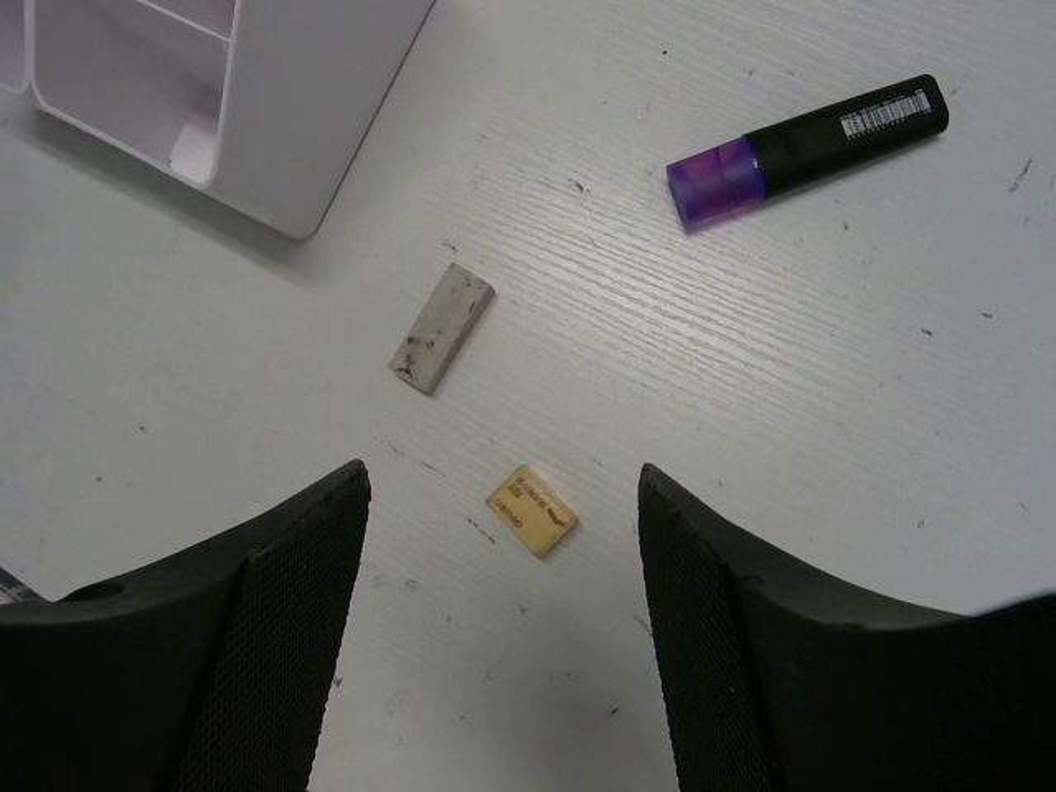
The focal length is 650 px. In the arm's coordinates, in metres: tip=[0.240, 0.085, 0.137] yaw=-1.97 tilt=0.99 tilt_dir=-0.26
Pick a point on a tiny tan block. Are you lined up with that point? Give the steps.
Tiny tan block: pixel (525, 504)
Going straight down, the gripper lands at: (572, 471)
Error right in the image ≈ -0.018 m
Error up in the image ≈ -0.014 m
Image right, in the arm's axes = (cos(yaw), sin(yaw)) = (cos(-1.97), sin(-1.97)) = (-0.389, -0.921)
Image up, in the arm's axes = (-sin(yaw), cos(yaw)) = (0.921, -0.389)
Move = error right × image right + error up × image up = -0.018 × (-0.389, -0.921) + (-0.014) × (0.921, -0.389) = (-0.006, 0.022) m
Target = tip + move = (0.240, 0.085) + (-0.006, 0.022) = (0.234, 0.107) m
Length of the move = √((-0.006)² + 0.022²) = 0.023 m
Lined up (within 0.02 m)? 0.023 ≥ 0.02, so no
